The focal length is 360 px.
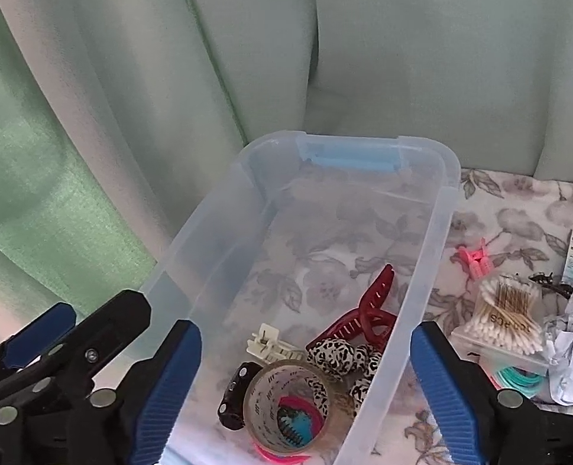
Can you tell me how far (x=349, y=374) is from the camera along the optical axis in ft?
1.019

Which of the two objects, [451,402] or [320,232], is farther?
[320,232]

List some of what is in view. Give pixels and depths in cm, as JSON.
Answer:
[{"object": "pink clip", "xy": [473, 259], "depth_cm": 34.5}]

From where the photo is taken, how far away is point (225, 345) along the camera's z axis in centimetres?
40.3

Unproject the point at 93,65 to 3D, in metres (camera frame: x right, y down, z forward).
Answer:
(-0.184, -0.155, 0.279)

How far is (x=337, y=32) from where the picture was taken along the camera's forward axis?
0.332 meters

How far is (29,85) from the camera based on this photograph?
25.8 cm

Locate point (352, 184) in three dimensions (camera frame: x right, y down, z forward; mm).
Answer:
(64, -47, 346)

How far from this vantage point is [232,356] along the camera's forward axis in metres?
0.391

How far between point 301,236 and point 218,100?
7.90 inches

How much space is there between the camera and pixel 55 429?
2.68 inches

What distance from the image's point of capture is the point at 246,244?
1.318 ft

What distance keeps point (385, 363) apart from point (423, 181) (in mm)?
170

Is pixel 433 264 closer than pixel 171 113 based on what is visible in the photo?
Yes

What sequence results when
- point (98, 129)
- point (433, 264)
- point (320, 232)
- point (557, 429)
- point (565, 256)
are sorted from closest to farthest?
point (557, 429)
point (433, 264)
point (98, 129)
point (565, 256)
point (320, 232)

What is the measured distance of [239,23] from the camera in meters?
0.336

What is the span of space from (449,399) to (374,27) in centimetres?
33.7

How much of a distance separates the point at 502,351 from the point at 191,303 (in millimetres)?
272
